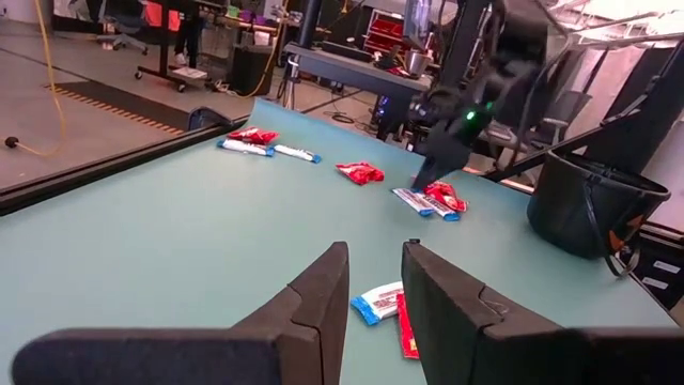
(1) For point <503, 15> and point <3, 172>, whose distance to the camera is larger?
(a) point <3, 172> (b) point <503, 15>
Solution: a
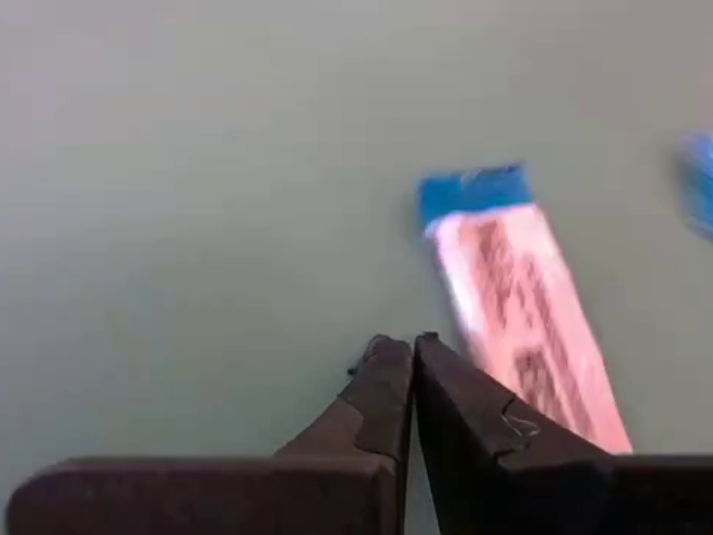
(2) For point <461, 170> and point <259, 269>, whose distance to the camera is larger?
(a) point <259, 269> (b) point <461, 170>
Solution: b
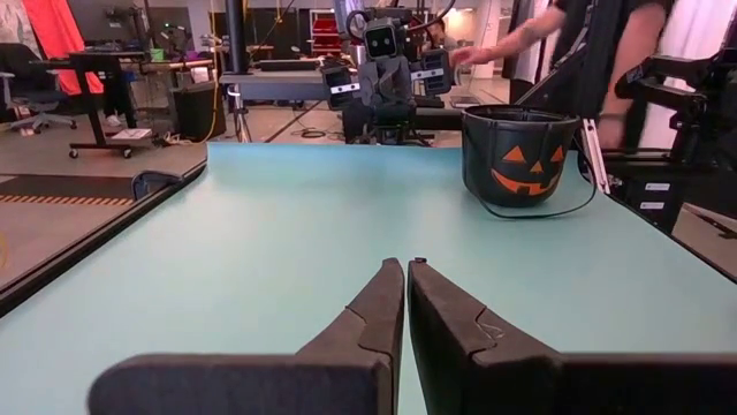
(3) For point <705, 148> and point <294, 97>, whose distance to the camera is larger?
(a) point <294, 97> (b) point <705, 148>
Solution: a
